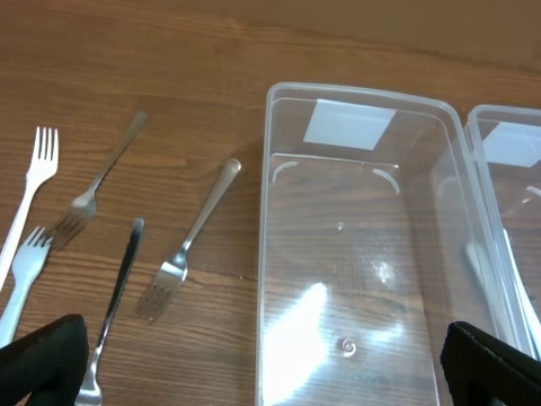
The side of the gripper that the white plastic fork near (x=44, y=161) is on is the left.
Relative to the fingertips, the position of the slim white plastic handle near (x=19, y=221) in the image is higher.
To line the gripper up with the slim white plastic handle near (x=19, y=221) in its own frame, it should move 24 centimeters left and 10 centimeters down.
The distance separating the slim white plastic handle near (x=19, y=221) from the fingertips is 35 centimeters.
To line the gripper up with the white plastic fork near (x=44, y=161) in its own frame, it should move 23 centimeters left and 6 centimeters down.
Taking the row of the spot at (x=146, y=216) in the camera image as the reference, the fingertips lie below it.
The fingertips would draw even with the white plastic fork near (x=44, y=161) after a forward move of 29 centimeters.
